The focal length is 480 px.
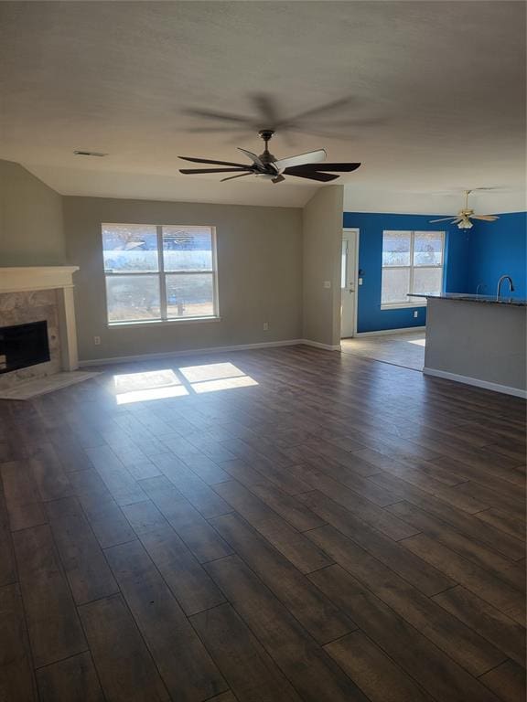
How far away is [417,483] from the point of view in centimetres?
325

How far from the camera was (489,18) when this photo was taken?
2.25 metres

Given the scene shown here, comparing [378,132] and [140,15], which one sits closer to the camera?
[140,15]

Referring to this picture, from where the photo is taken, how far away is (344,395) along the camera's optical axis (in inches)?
215

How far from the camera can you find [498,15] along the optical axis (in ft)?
7.25

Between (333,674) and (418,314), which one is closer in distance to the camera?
(333,674)

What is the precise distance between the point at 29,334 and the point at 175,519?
428 centimetres

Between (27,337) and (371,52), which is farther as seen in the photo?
(27,337)

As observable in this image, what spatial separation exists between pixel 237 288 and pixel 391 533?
5.84 meters

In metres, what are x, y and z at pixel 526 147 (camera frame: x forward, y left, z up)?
(5.04, -2.75, 2.12)

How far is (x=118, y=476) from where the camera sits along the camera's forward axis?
3.42 meters

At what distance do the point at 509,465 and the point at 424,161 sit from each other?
3775mm

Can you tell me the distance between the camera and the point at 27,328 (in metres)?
6.10

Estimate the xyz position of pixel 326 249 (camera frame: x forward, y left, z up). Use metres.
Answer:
(7.91, -1.03, 1.66)

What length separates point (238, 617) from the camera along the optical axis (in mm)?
2068

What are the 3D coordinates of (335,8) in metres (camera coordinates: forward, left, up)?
(2.14, -0.32, 1.52)

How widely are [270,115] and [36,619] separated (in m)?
3.54

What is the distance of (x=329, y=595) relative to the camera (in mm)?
2195

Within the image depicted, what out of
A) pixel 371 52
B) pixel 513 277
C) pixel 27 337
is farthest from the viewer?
pixel 513 277

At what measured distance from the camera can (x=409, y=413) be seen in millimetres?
4762

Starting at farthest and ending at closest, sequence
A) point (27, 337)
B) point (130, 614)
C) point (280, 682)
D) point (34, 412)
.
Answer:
point (27, 337)
point (34, 412)
point (130, 614)
point (280, 682)

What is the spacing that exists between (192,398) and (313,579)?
3.25m

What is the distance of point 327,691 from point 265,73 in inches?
122
